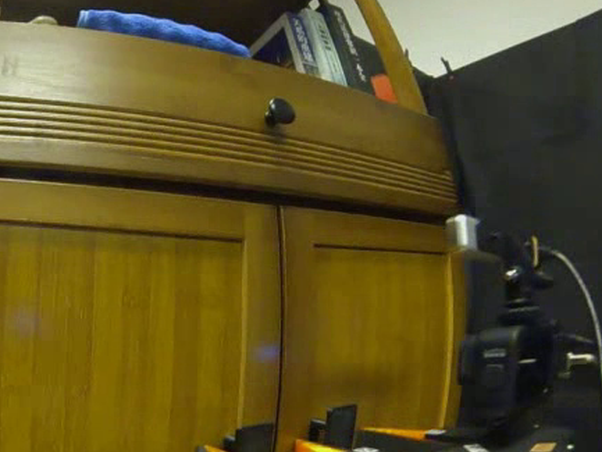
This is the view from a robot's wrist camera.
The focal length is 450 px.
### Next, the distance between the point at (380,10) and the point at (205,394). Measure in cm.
69.8 centimetres

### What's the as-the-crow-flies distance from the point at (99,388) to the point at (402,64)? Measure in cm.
63.1 centimetres

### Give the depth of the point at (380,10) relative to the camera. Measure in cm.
67.8 centimetres

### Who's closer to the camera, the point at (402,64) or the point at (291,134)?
the point at (291,134)

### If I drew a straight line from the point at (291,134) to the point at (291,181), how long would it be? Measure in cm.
5.5 centimetres

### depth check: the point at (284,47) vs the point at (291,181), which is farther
the point at (284,47)

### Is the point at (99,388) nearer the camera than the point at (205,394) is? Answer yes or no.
yes

